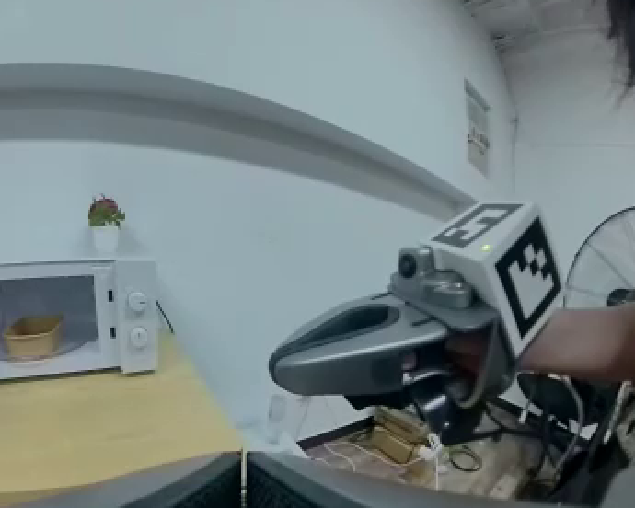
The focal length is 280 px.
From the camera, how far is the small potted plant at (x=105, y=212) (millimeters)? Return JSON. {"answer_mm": 590}
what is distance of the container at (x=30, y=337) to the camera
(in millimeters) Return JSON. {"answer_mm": 341}
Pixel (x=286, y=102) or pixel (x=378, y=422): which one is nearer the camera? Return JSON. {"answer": "pixel (x=286, y=102)"}
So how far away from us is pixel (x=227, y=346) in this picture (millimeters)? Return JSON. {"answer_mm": 938}
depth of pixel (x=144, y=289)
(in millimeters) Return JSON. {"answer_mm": 468}
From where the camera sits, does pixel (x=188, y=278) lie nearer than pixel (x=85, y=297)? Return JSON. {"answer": false}
